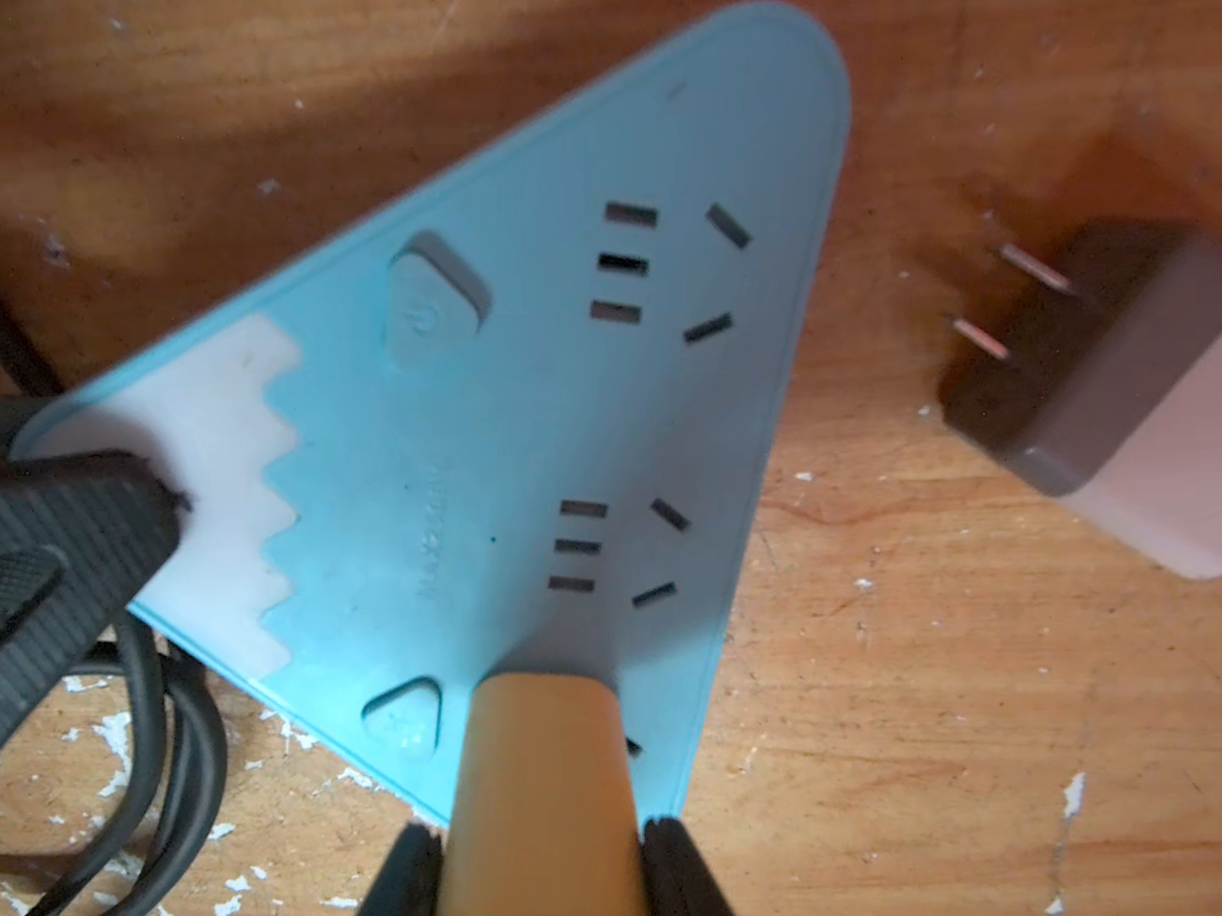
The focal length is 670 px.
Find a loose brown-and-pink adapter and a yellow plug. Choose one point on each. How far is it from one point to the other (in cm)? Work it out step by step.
Loose brown-and-pink adapter: at (1154, 390), depth: about 10.3 cm
Yellow plug: at (540, 754), depth: about 9.4 cm
Gap in the image plane: about 10.6 cm
Depth gap = 10.3 - 9.4 = 0.9 cm
Straight-line distance = sqrt(gap in the image plane^2 + depth gap^2) = sqrt(10.6^2 + 0.9^2) = 10.6 cm
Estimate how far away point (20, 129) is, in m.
0.133
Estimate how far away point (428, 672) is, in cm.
11.3
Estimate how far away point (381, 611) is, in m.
0.110
